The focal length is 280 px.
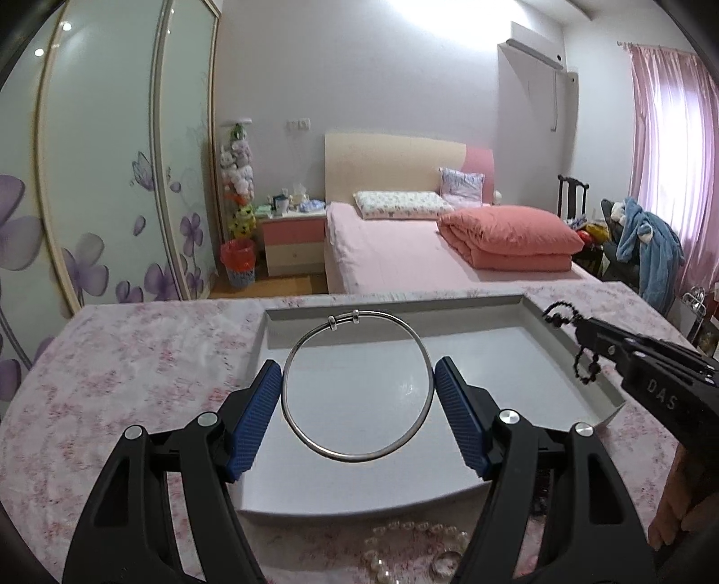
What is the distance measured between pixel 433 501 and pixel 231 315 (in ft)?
1.000

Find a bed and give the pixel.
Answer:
[405, 252]

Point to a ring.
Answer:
(445, 562)

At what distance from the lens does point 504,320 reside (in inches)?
12.61

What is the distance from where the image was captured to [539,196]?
2.378 metres

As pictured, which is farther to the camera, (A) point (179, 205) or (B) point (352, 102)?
(B) point (352, 102)

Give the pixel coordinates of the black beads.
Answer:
(557,310)

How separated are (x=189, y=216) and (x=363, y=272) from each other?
1204 mm

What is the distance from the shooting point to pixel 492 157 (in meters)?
2.066

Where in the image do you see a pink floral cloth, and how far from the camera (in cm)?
[135, 360], 23.7 cm

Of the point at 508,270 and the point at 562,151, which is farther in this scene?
the point at 562,151

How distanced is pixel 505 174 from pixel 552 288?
2.379 m

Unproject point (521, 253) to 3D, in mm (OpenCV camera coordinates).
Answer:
(759, -181, 1120)

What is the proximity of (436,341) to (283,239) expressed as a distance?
1.747m

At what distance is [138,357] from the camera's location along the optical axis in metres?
0.242

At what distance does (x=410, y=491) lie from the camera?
150 millimetres

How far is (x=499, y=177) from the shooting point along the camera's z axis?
223.1cm

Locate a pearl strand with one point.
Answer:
[414, 530]

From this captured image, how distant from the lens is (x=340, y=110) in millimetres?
1792

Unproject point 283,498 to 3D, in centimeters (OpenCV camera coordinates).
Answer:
(-5.0, 13.8, 14.2)

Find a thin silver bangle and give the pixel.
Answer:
(419, 348)

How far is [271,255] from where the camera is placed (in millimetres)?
1924

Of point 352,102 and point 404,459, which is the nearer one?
point 404,459
